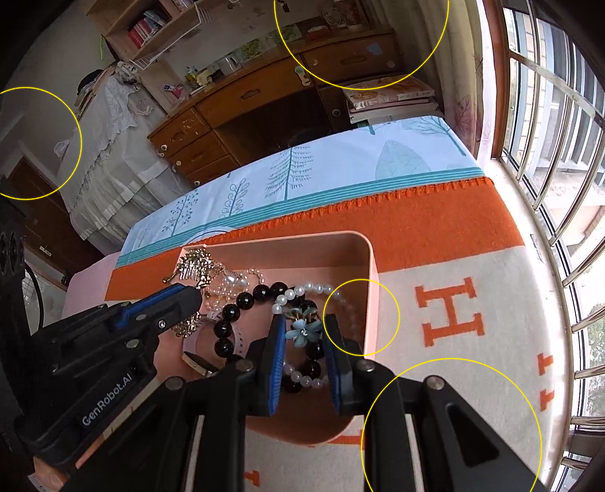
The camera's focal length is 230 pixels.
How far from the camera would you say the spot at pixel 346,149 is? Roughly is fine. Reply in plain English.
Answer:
Along the camera's viewing axis, the spot at pixel 346,149 is 259 millimetres out.
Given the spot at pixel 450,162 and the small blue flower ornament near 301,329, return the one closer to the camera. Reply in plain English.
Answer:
For the spot at pixel 450,162 versus the small blue flower ornament near 301,329, closer to the camera is the small blue flower ornament near 301,329.
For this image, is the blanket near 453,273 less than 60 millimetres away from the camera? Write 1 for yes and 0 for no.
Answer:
0
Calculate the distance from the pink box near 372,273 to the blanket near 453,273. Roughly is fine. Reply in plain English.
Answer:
Measured point to point, the pink box near 372,273 and the blanket near 453,273 are 73 millimetres apart.
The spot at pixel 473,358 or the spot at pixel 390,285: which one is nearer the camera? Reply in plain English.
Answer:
Comparing how far the spot at pixel 473,358 and the spot at pixel 390,285 are from the camera, the nearer is the spot at pixel 473,358.
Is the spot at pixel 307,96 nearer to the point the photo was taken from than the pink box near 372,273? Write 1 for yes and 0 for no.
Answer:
0
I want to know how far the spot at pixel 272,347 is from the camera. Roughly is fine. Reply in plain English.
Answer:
The estimated depth of the spot at pixel 272,347 from the camera is 91 millimetres.
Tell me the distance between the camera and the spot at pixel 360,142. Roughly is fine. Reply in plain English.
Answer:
In camera coordinates, the spot at pixel 360,142 has a depth of 256 millimetres.
